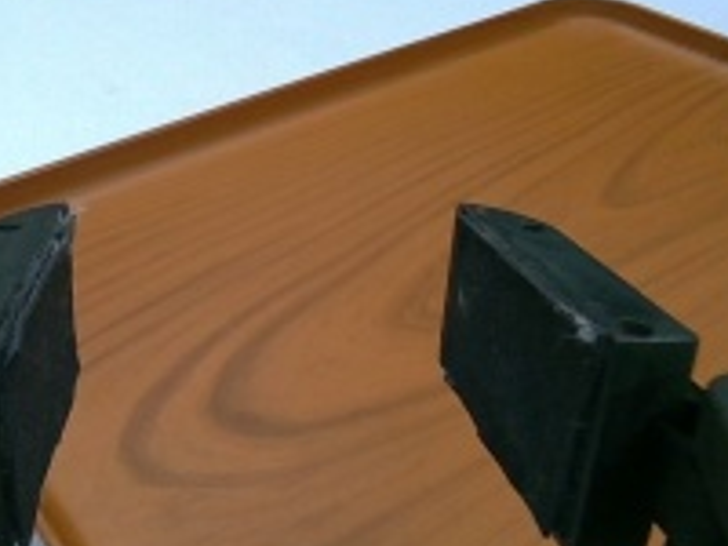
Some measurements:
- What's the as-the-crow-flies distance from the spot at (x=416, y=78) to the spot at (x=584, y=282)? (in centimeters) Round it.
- 29 centimeters
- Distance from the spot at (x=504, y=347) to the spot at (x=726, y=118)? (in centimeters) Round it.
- 31 centimeters
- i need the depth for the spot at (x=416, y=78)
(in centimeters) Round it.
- 37 centimeters
